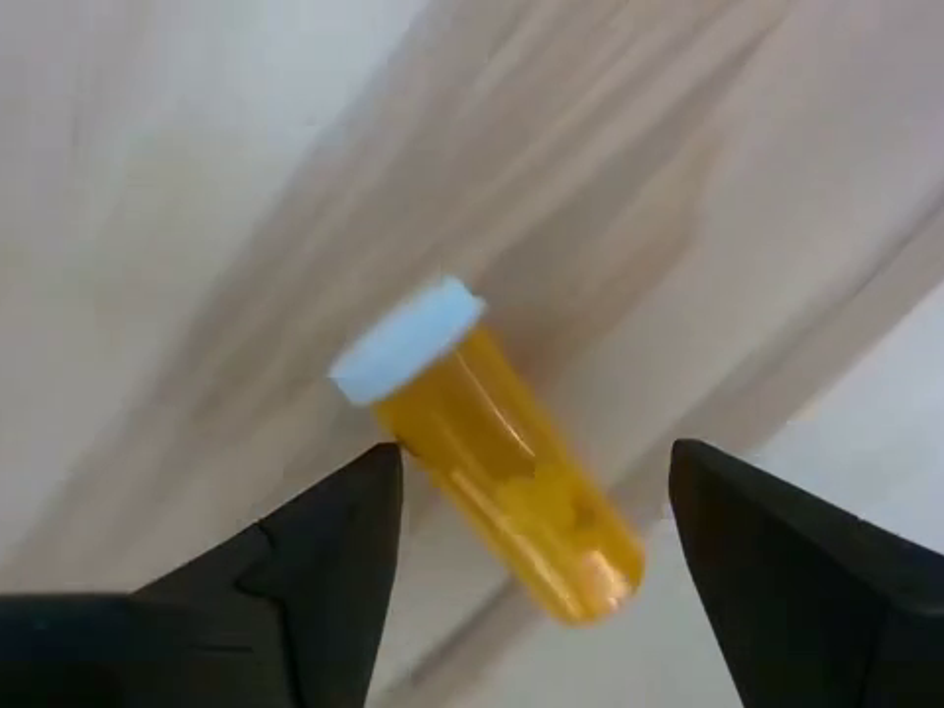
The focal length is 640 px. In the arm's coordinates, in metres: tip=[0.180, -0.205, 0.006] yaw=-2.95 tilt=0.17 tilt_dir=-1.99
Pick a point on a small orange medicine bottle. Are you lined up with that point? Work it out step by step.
Small orange medicine bottle: pixel (421, 370)
Spot straight below the gripper: (534, 465)
Error right in the image: about -0.020 m
Error up in the image: about 0.018 m
Image right, in the arm's axes = (cos(yaw), sin(yaw)) = (cos(-2.95), sin(-2.95)) = (-0.982, -0.190)
Image up, in the arm's axes = (-sin(yaw), cos(yaw)) = (0.190, -0.982)
Move = error right * image right + error up * image up = -0.020 * (-0.982, -0.190) + 0.018 * (0.190, -0.982) = (0.023, -0.014) m
New position = tip + move = (0.180, -0.205) + (0.023, -0.014) = (0.203, -0.219) m
Length of the move = sqrt(0.023^2 + (-0.014)^2) = 0.027 m
Lined up (within 0.02 m)? 0.027 >= 0.02, so no
